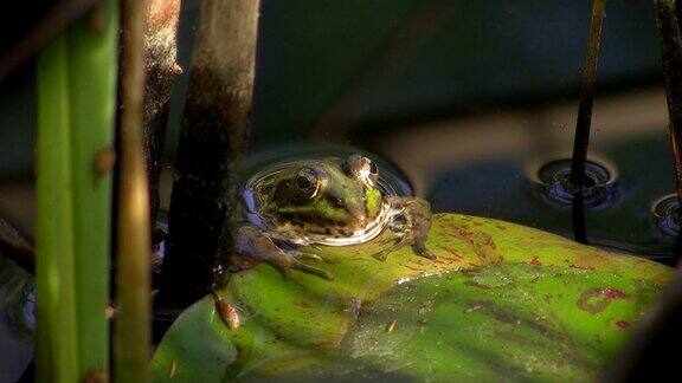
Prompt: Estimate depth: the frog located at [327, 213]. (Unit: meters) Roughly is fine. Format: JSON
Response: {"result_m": 0.30}

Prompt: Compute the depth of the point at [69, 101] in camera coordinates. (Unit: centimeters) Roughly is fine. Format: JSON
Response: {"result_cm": 18}

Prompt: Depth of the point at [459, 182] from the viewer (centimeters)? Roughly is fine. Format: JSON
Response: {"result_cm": 32}

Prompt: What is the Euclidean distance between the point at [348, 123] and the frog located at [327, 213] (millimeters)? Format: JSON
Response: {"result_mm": 38}

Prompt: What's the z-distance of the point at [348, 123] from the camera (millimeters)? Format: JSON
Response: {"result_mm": 335}

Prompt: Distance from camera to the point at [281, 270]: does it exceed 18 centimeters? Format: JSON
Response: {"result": true}

